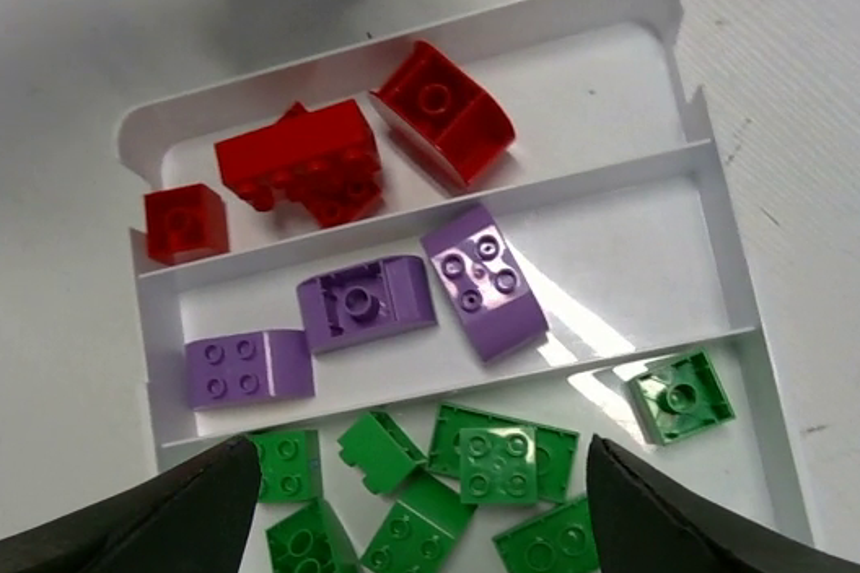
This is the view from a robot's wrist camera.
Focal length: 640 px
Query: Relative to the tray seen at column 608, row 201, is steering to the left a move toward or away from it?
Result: away from
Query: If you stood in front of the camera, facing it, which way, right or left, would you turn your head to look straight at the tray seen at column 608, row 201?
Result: left
